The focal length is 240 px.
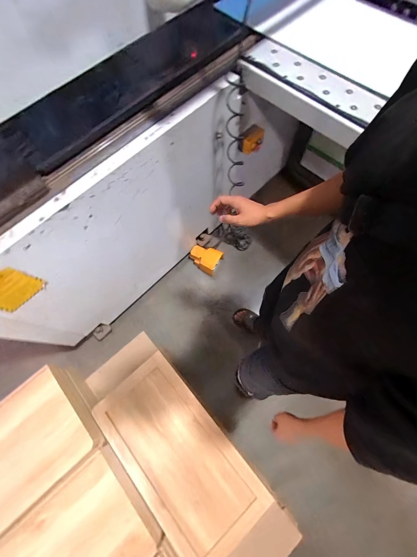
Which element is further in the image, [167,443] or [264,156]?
[264,156]

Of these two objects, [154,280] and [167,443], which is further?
[154,280]

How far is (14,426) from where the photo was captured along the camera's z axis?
0.914 metres

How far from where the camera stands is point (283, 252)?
1488mm

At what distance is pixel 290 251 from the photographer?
1474 millimetres

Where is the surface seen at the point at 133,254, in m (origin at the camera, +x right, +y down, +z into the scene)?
(-0.359, -0.115, 1.143)

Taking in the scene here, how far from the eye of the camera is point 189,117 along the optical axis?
79.1cm

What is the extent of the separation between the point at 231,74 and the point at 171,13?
0.321 m

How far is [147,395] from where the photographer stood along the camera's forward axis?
3.537 feet

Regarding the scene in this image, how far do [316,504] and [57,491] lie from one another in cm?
118.2

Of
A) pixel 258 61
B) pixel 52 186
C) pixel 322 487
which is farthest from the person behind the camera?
pixel 322 487

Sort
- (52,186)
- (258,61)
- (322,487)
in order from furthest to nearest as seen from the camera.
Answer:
(322,487), (258,61), (52,186)

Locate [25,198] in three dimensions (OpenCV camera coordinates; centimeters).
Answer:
(-50.3, -22.1, 65.8)

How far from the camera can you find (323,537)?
1122 millimetres

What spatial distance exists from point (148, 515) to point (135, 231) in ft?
3.699

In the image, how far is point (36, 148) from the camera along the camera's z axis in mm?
690

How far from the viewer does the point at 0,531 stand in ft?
2.677

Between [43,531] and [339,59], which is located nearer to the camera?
[43,531]

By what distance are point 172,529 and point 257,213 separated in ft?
3.850

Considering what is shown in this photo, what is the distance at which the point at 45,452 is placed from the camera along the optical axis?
2.959 ft

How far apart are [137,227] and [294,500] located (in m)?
1.512

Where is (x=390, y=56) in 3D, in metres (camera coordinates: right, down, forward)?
(0.758, -0.923, 0.994)

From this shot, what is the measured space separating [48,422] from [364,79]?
1.889 meters
